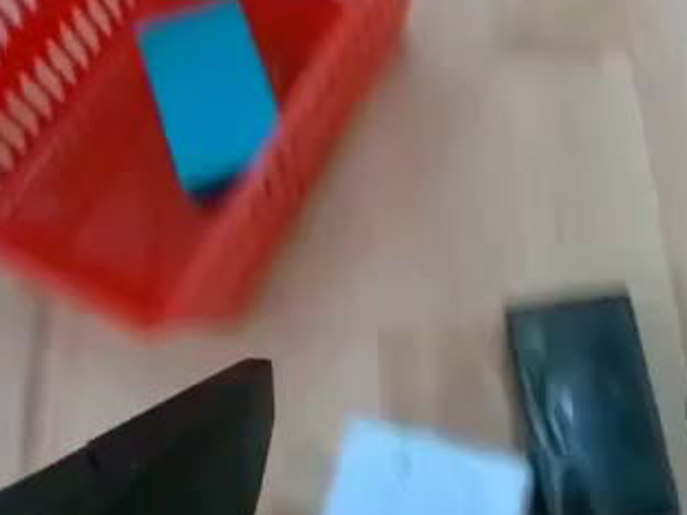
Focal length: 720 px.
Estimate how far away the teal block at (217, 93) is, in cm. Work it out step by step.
Physical size ≈ 3.4 cm
Opposite edges: (160, 112), (267, 78)
Size in pixels = sqrt((267 - 160)^2 + (112 - 78)^2) = 112 px
Distance = focal length * physical size / size in pixels = 720 * 3.4 / 112 = 21.9 cm
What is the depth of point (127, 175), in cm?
22.9
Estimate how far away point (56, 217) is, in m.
0.224
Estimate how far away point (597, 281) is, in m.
0.211
